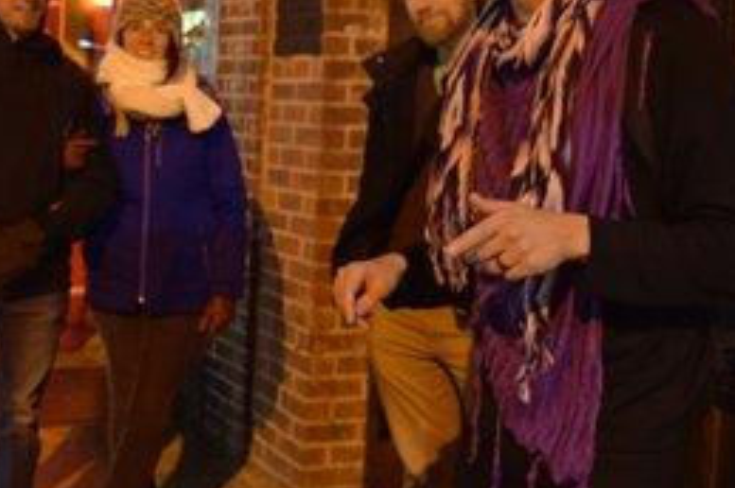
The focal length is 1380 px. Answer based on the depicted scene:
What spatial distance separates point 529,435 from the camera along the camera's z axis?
6.89 feet

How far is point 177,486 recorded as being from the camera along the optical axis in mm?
5642

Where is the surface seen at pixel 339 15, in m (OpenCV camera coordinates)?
(-0.11, -0.87, 5.26)

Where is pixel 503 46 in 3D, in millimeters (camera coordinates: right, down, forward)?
(219, -320, 2255)

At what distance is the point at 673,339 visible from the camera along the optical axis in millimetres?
2098

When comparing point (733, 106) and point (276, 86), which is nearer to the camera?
point (733, 106)

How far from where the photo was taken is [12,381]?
14.0ft

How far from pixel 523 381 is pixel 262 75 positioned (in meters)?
3.77

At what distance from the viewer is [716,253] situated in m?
1.91

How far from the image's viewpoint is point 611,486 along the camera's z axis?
208cm

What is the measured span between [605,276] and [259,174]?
396cm

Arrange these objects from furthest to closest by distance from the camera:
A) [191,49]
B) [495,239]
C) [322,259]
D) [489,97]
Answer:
[191,49] > [322,259] > [489,97] > [495,239]

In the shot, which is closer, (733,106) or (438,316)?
(733,106)

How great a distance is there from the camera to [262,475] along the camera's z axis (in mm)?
5691

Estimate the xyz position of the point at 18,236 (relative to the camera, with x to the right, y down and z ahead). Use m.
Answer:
(-1.04, -0.02, 4.04)

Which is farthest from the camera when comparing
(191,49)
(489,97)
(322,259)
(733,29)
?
(191,49)

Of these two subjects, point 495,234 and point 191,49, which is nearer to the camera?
point 495,234

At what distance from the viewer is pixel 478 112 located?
230cm

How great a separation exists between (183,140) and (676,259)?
272cm

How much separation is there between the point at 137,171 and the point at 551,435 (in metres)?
2.57

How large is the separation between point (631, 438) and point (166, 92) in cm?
256

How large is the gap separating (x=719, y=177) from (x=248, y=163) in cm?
400

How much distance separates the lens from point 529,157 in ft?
6.87
